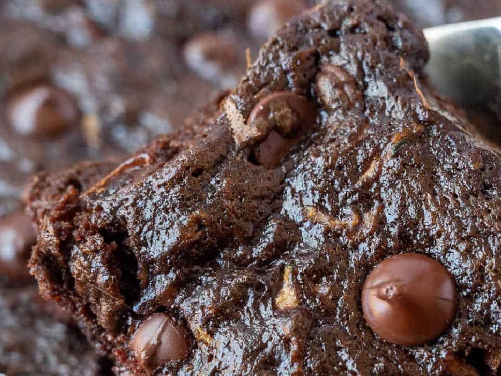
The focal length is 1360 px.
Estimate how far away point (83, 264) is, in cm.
16.6
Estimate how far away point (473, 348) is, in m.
0.16
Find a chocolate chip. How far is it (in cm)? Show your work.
Pixel: (409, 299)
Edges: (362, 307), (456, 290)
Size in pixels = √((456 - 362)² + (307 - 290)²) = 96 px
Actual size ≈ 1.1 cm
Distance = focal length · actual size / size in pixels = 1360 · 1.1 / 96 = 15.6 cm
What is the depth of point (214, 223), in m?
0.16
